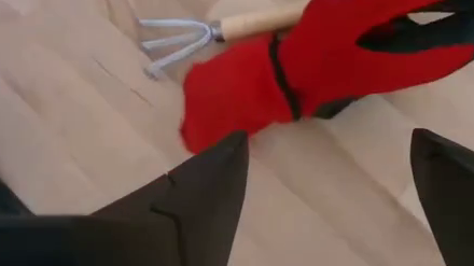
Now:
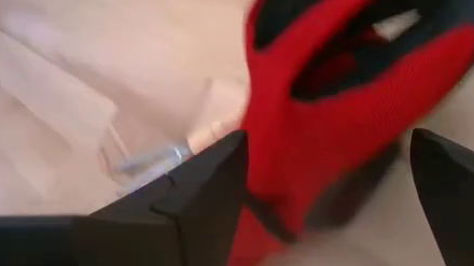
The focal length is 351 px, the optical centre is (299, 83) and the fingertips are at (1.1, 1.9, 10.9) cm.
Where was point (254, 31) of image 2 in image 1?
out of view
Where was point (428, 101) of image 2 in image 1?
[429, 78]
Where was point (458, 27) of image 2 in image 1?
[466, 45]
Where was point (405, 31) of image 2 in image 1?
[430, 23]
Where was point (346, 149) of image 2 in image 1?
[374, 84]
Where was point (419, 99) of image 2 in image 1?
[429, 76]
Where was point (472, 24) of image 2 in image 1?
[473, 46]
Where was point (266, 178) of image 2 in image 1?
[309, 81]
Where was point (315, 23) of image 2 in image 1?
[386, 2]
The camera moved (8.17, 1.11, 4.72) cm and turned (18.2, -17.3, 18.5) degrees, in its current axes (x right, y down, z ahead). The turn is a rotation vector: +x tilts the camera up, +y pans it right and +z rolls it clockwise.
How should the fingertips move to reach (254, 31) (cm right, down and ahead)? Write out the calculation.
In image 1: out of view, so can't triangulate
Depth ≈ 13.4 cm
Right of the camera = (x − centre x) × depth / focal length = (254 − 299) × 13.4 / 351 = -1.7 cm
Down from the camera = (y − centre y) × depth / focal length = (31 − 83) × 13.4 / 351 = -2.0 cm
From the fingertips = (right, down, depth) − fingertips = (-1.7, -2.0, 13.4) − (1.1, 1.9, 10.9) = (-2.8, -3.9, 2.5) cm
Between the fingers? no
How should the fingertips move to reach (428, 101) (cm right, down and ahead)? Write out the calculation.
In image 1: (429, 78)
Lens distortion: small
Without the rotation = (429, 78) rotated by (-18.2, 17.3, -18.5) degrees = (584, 130)
Disparity in x = 584 − 428 = 156 px
Pixels from centre = 584 − 299 = 285 px
Depth = (focal length × move right − pixels from centre × move ahead) / disparity = (351 × 8.17 − 285 × 4.72) / 156 = (2867.67 − 1345.2) / 156 = 1522.47 / 156 = 9.8 cm
Right of the camera = (x − centre x) × depth / focal length = (428 − 299) × 9.8 / 351 = 3.6 cm
Down from the camera = (y − centre y) × depth / focal length = (101 − 83) × 9.8 / 351 = 0.5 cm
From the fingertips = (right, down, depth) − fingertips = (3.6, 0.5, 9.8) − (1.1, 1.9, 10.9) = (2.5, -1.4, -1.1) cm
Between the fingers? maybe
